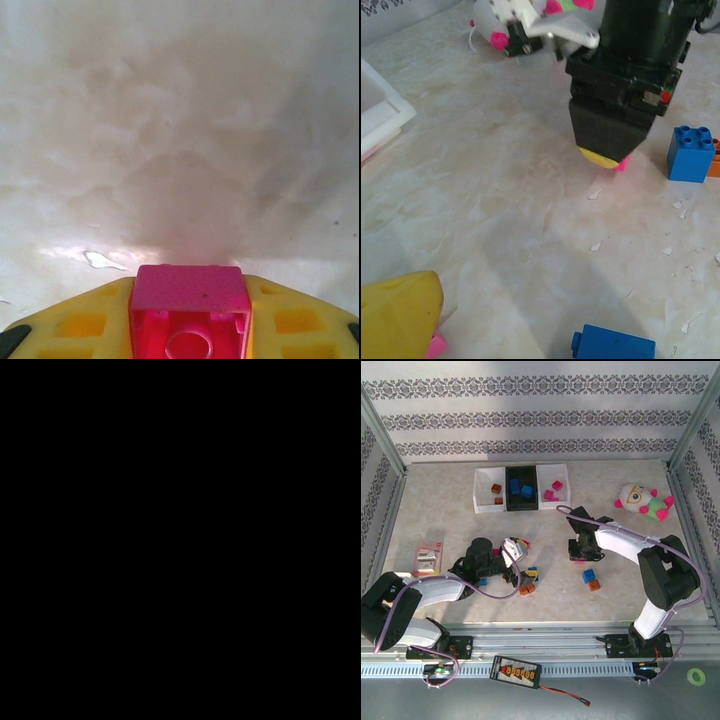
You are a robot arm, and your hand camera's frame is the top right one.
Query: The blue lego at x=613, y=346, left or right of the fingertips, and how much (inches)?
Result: Right: 0.6 in.
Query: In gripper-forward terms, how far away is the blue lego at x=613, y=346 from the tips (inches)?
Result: Around 1.1 in.
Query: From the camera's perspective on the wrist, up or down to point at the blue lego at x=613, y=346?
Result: Down.
